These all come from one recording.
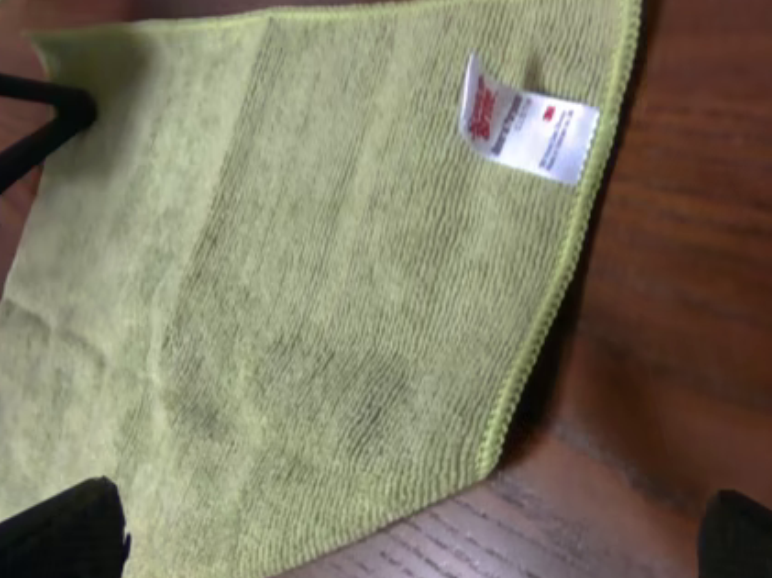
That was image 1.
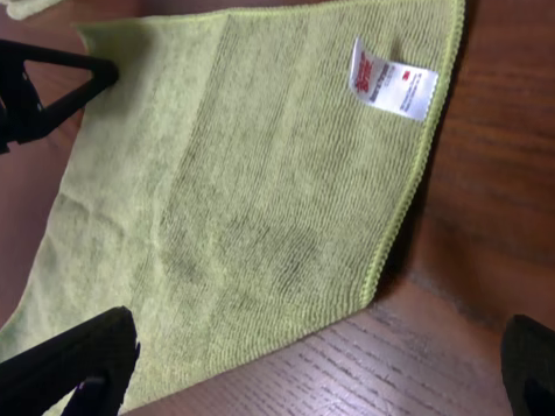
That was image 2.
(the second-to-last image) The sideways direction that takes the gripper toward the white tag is right.
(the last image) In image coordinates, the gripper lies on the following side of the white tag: left.
